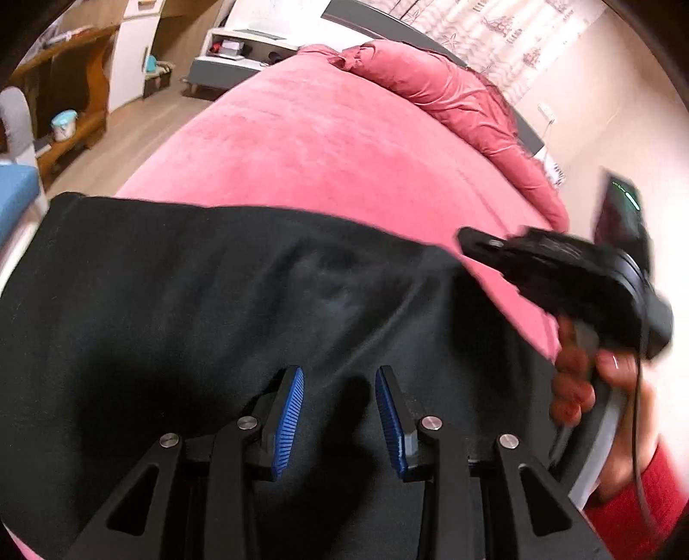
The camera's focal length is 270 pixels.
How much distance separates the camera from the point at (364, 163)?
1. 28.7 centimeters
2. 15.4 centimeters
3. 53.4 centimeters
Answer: 1.
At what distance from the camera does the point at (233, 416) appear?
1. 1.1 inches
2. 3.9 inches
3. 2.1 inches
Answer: 2.
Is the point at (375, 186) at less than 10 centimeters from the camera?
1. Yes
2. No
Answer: 2.
